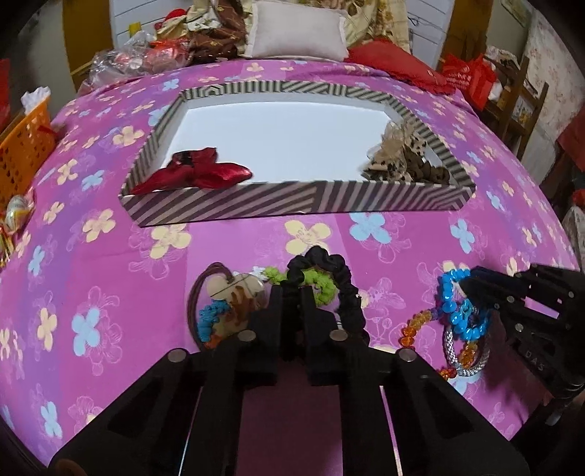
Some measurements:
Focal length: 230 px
**Camera-to-point at x=451, y=203 range, in inches?**
Roughly 7.3 inches.

**Which one is less deep in the scene, the point at x=260, y=154 or the point at x=271, y=123?**
The point at x=260, y=154 is closest.

**Say which is nearer to the lens: the point at x=229, y=311 or the point at x=266, y=72.**
The point at x=229, y=311 is in front.

**What's the distance from my viewpoint to the point at x=437, y=314, in inches?**
5.2 inches from the camera.

**Please determine how far apart the point at x=260, y=154 and the point at x=271, y=123 are. Use inches.**
Just about 2.7 inches.

**need distance the point at x=229, y=311 to the point at x=266, y=72
Use inches.**
Around 19.1 inches, point to point.

**From this vantage point, how far off is the point at x=247, y=296, in inches?**
The camera is 4.9 inches from the point at x=247, y=296.

